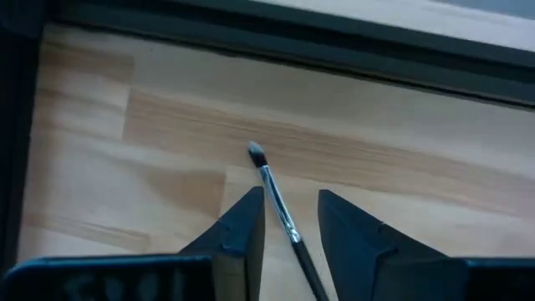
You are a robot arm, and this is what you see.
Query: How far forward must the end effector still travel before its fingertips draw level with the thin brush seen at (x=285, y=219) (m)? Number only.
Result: 0.016
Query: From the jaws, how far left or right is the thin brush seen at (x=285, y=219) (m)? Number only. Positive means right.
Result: -0.003
